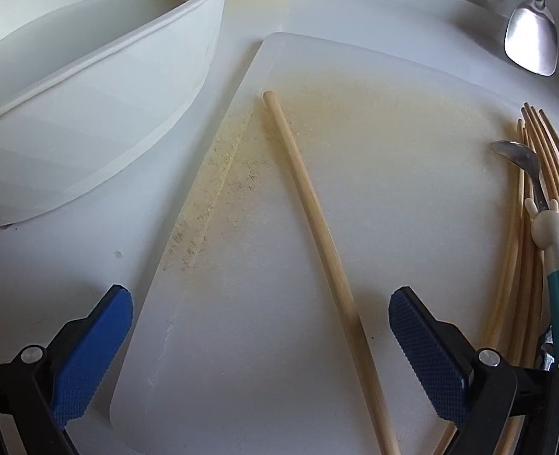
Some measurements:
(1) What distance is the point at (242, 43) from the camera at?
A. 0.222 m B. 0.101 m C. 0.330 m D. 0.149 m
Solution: A. 0.222 m
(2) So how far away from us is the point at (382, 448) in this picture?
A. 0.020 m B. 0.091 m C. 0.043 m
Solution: B. 0.091 m
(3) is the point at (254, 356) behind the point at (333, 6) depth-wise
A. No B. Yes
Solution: A. No
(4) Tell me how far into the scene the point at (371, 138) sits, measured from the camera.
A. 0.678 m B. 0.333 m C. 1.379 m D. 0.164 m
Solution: D. 0.164 m
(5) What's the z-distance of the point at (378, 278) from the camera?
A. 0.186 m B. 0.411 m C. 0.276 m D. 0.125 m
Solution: D. 0.125 m
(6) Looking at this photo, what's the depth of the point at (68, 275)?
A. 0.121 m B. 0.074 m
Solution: A. 0.121 m
